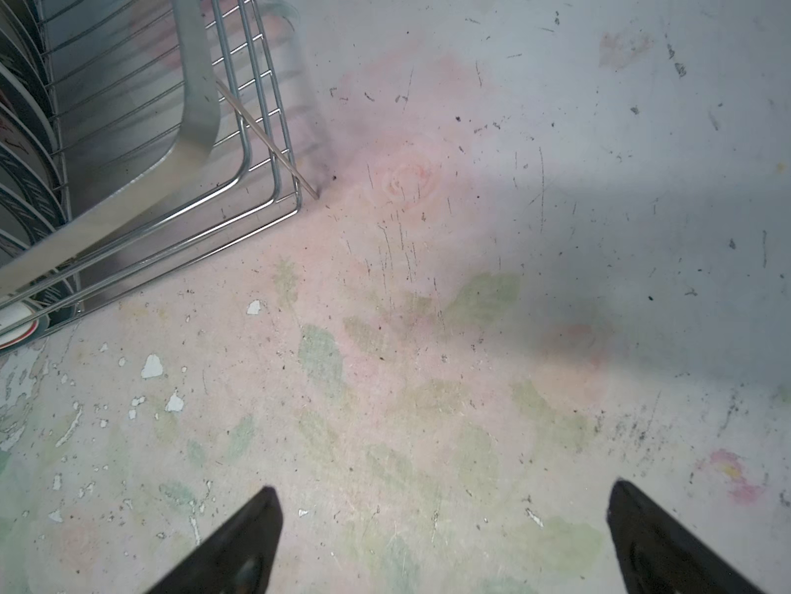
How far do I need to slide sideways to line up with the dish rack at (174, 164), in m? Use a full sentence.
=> The off-center distance of the dish rack at (174, 164) from the gripper centerline is 0.101 meters left.
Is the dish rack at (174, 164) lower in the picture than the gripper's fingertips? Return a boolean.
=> False.
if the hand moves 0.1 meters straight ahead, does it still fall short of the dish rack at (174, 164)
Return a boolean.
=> false
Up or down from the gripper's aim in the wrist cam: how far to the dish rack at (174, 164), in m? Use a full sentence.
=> In the gripper's frame, the dish rack at (174, 164) sits relative to its pointing line, up or down, at 0.077 meters up.
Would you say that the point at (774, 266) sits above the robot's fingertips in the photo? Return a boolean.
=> True.
